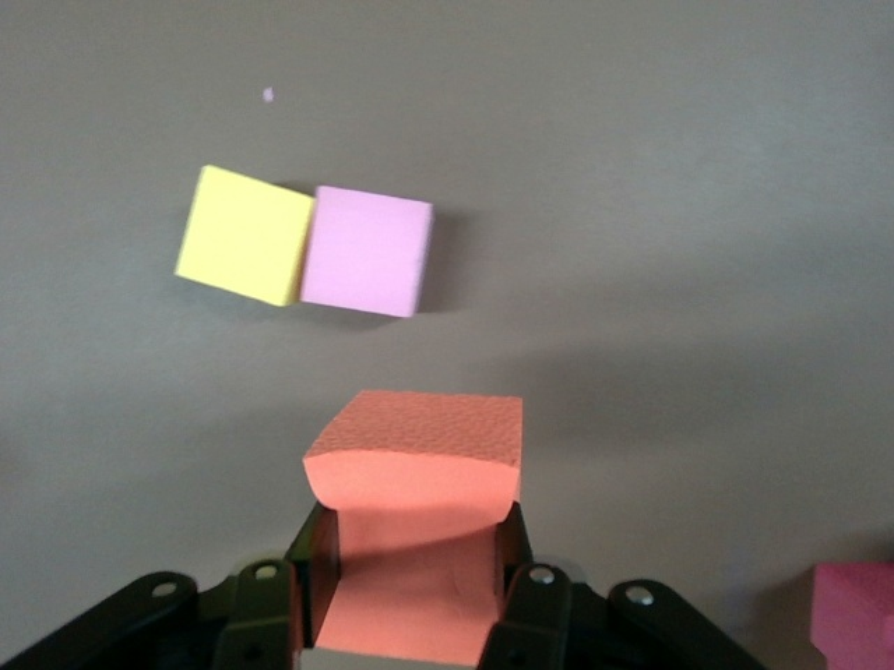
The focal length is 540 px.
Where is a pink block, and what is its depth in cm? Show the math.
Location: (368, 250)
Edges: (308, 242), (426, 261)
Size in pixels = √((426 − 308)² + (261 − 242)²) = 120 px
True size ≈ 6.3 cm
Distance from the camera = focal length × true size / size in pixels = 540 × 6.3 / 120 = 28.4 cm
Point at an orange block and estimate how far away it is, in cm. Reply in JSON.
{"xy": [416, 471], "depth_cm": 13.8}
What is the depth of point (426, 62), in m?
0.333
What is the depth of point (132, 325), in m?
0.349
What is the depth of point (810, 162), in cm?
34.4
